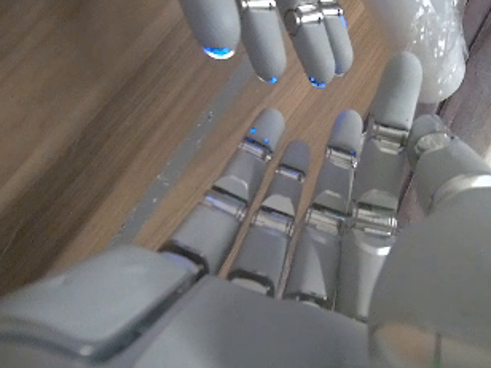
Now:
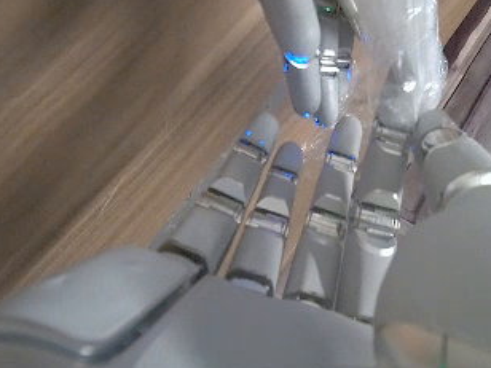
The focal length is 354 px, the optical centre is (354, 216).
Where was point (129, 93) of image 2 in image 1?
[13, 113]
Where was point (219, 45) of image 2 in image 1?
[132, 48]
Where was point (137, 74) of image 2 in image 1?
[20, 88]
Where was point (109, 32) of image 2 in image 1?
out of view
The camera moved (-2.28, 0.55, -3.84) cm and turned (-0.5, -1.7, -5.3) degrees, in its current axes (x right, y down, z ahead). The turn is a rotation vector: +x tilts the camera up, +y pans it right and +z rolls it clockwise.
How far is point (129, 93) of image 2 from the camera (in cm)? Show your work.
Match in image 1: (13, 113)
Lens distortion: small, but non-square pixels can throw off triangulation
Depth ≈ 23.0 cm
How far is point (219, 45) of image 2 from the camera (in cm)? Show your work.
Match in image 1: (132, 48)
Lens distortion: small, but non-square pixels can throw off triangulation
Depth ≈ 26.8 cm
